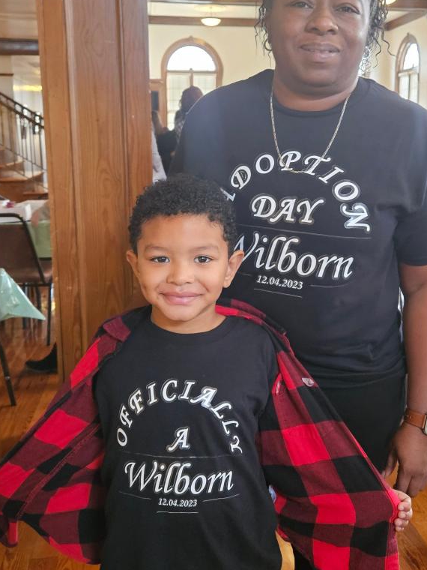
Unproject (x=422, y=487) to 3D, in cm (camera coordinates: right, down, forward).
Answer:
(39, 38, 111)

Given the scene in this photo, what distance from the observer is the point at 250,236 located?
3.38 feet

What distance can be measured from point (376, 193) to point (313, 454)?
44 cm

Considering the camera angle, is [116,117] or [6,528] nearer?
[6,528]

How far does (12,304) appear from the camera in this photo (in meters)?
2.77

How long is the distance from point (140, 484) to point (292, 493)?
26cm

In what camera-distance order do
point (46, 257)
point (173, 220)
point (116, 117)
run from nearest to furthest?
point (173, 220), point (116, 117), point (46, 257)

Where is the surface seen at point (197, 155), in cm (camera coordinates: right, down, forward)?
(-3, -23, 108)

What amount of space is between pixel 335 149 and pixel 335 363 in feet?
1.18

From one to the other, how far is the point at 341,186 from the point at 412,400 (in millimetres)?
421

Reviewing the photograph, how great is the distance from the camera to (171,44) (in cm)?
1104

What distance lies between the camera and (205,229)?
0.94m

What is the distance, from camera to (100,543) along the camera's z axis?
43.5 inches

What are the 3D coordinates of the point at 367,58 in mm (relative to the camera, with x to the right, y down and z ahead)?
(284, -417, 1076)

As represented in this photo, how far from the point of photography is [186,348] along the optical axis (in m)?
0.96

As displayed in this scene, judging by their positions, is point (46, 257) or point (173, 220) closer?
point (173, 220)

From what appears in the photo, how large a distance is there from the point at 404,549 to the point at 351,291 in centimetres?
135

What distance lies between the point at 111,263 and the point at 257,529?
83 cm

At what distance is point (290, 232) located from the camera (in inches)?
38.9

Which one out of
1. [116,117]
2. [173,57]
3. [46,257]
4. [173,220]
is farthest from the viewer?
[173,57]

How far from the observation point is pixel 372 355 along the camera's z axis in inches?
40.8

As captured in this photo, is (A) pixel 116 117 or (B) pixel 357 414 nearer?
(B) pixel 357 414

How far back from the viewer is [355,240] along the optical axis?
0.96m
